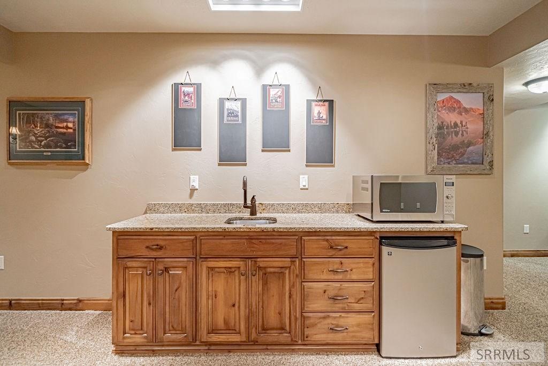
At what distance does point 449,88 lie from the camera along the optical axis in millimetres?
2713

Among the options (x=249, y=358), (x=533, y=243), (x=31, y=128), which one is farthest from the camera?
(x=533, y=243)

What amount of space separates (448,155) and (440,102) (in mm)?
486

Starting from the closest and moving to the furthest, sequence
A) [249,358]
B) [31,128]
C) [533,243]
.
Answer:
1. [249,358]
2. [31,128]
3. [533,243]

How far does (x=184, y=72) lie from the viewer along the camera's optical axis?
2.70 m

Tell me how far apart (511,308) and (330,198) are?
6.53 ft

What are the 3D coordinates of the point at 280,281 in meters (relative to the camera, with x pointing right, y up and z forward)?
(0.04, -0.68, 2.04)

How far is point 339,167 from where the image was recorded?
273 centimetres

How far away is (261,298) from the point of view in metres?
2.03

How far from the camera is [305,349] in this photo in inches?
81.0

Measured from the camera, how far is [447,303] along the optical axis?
6.53 feet

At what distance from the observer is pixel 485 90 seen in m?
2.73

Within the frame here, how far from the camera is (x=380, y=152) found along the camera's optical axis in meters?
2.74

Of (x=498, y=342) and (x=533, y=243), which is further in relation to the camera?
(x=533, y=243)

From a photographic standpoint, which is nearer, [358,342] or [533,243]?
[358,342]

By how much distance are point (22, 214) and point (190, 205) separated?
4.97 feet

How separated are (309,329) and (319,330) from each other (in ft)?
0.24

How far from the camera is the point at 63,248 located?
2.69 m

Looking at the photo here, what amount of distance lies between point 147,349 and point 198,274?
0.63 meters

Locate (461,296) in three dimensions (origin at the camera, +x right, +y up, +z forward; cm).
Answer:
(147, -89, 233)

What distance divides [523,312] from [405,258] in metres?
1.70

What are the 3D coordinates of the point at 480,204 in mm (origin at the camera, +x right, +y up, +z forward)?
(1925, -204, 2764)

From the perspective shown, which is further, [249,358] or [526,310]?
[526,310]
